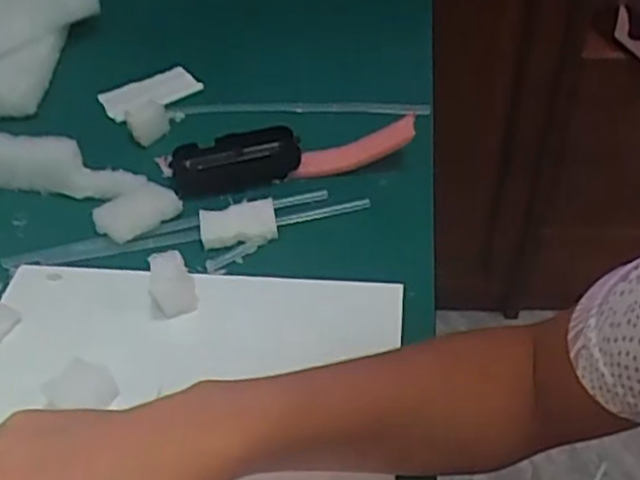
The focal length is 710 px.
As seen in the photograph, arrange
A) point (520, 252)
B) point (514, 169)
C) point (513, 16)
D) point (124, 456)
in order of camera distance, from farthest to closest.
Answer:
point (520, 252) > point (514, 169) > point (513, 16) > point (124, 456)

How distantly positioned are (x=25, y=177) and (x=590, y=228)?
0.975 meters

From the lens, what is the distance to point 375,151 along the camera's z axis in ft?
1.992

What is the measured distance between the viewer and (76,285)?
53.5cm

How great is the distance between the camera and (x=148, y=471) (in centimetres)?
28.3

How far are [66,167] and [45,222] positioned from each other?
0.050 metres

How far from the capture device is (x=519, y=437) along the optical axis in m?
0.398

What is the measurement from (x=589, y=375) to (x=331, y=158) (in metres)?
0.318

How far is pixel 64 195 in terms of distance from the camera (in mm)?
619

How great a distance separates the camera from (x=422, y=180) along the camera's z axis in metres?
0.627

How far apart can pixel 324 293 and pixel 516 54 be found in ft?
2.101

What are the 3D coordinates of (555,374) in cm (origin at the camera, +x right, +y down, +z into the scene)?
(13.3, 7.6, 40.3)

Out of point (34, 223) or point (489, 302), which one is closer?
point (34, 223)

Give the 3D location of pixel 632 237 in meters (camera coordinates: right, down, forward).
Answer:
(0.561, -0.004, 1.284)

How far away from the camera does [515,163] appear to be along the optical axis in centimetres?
116.8

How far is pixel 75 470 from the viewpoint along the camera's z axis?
27.7 cm

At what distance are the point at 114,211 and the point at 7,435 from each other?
31.0 cm

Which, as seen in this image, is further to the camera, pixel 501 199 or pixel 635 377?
pixel 501 199

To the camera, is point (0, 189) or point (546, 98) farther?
point (546, 98)

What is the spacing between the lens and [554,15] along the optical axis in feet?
3.168

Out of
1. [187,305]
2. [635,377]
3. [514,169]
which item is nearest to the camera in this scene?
[635,377]

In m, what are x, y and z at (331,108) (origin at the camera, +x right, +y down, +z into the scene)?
(0.011, -0.127, 0.686)

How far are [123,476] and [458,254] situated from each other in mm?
1049
